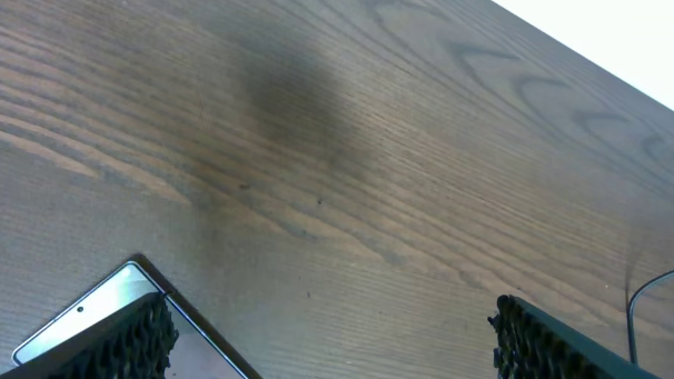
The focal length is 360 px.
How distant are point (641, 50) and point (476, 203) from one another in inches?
13.80

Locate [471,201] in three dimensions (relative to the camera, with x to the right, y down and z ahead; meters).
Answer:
(0.135, 0.012, 0.362)

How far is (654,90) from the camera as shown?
1.745 feet

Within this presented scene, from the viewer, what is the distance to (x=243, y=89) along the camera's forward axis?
298mm

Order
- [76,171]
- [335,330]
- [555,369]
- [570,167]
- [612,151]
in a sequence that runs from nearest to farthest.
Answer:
[555,369], [76,171], [335,330], [570,167], [612,151]

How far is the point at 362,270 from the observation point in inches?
11.87

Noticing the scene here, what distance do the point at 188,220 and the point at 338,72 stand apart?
0.187m

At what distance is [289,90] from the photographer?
0.314 meters

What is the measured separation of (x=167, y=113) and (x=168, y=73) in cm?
3.3

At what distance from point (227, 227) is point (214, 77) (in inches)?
4.78

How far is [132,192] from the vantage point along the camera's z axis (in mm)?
251

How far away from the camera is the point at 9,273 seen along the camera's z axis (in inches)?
8.54

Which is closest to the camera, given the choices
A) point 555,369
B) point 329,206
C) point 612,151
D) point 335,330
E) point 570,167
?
point 555,369

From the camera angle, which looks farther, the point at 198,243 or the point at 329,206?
the point at 329,206

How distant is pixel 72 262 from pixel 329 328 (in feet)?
0.590

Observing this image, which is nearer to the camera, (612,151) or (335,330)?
(335,330)

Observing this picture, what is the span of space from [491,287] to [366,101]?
8.52 inches

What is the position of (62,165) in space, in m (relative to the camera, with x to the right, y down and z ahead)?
(-0.180, -0.016, 0.239)

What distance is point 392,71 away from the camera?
1.187ft

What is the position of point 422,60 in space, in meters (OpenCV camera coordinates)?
(0.090, -0.137, 0.381)

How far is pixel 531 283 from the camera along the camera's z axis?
36.8cm

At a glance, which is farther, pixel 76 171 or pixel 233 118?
pixel 233 118

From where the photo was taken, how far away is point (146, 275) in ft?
0.769
